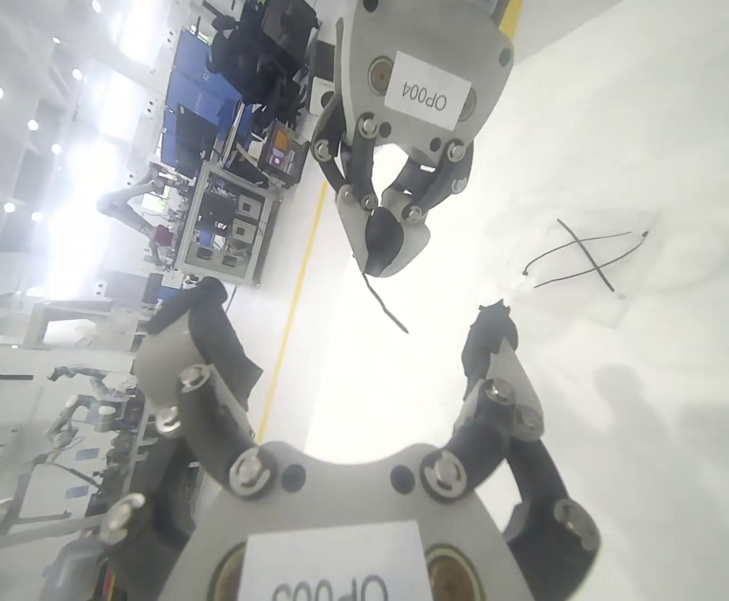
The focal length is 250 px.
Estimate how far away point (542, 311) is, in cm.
27.8
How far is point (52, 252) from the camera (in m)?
4.02
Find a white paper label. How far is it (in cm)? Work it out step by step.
Location: (421, 90)
Edges: (390, 78), (463, 105)
Size in pixels = √((463 − 390)² + (105 − 78)²) = 78 px
Physical size ≈ 3.5 cm
Depth = focal length × physical size ÷ size in pixels = 250 × 3.5 ÷ 78 = 11.2 cm
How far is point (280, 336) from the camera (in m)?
2.47
